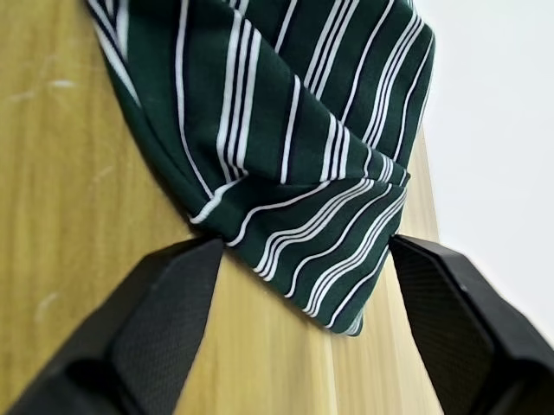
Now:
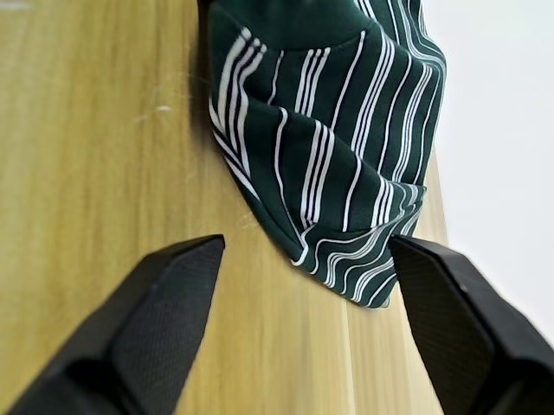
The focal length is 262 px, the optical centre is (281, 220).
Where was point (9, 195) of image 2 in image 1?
out of view
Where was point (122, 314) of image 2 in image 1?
on the gripper
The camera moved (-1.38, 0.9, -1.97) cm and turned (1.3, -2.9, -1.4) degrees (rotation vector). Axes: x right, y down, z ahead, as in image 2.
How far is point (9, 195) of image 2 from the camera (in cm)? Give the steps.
Match in image 1: out of view, so can't triangulate
Depth ~ 7.5 cm
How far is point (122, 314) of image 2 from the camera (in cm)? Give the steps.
Match in image 1: it moves with the camera, so can't triangulate
Depth ~ 5.3 cm
